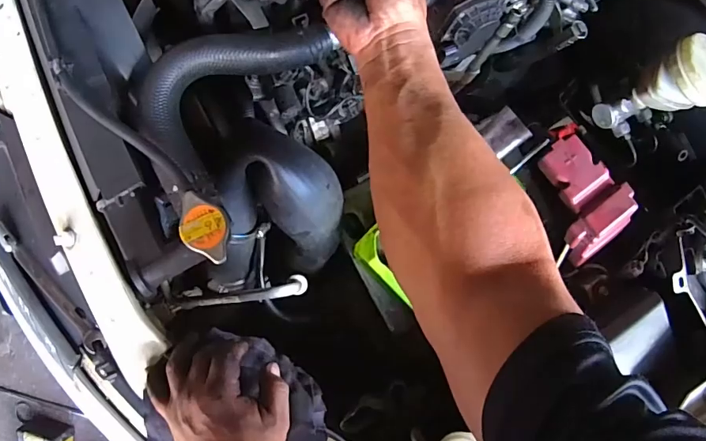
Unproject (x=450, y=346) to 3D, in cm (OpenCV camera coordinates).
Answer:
(6.1, 7.6, 28.9)

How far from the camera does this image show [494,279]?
28.2cm

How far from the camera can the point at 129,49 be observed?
473 mm

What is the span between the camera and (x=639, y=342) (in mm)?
425

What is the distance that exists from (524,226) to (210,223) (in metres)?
0.247

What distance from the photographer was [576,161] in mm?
436

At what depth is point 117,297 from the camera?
0.433 metres

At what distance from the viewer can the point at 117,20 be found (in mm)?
463

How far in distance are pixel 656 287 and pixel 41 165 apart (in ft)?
2.231

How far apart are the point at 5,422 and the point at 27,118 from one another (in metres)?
1.628

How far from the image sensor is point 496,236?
29.9 centimetres

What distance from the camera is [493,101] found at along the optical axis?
96.2cm

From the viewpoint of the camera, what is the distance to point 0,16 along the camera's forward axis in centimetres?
46.0

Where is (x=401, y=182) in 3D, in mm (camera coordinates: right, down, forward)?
(33, -26, 332)

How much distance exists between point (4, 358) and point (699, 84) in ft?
6.863

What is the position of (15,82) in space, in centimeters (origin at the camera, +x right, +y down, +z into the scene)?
(-38.9, -17.5, 45.4)

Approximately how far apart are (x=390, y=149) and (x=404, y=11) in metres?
0.135

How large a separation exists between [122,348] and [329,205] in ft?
0.859
